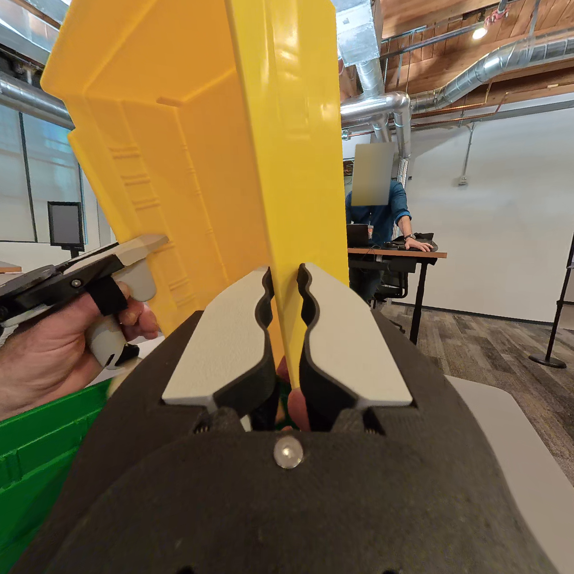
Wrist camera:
[INFO] closest between the spot at pixel (427, 172) and the yellow box seen at (198, 149): The yellow box seen at (198, 149)
[INFO] lens-to-green box seen at (37, 447) distance: 0.2 meters
[INFO] d(the green box seen at (37, 447), the yellow box seen at (198, 149)): 0.3 meters
[INFO] the spot at pixel (423, 331) z-depth: 3.0 meters
